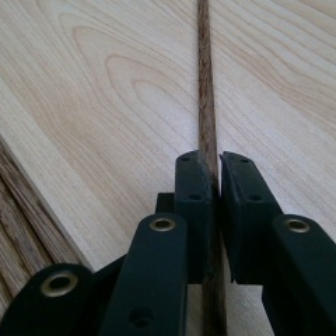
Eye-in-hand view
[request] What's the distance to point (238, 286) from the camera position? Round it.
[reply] 8 cm.
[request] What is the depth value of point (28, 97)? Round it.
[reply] 14 cm.
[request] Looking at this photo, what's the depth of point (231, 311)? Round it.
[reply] 8 cm.
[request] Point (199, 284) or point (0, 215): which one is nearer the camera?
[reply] Point (199, 284).
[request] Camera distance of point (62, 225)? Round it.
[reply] 11 cm.
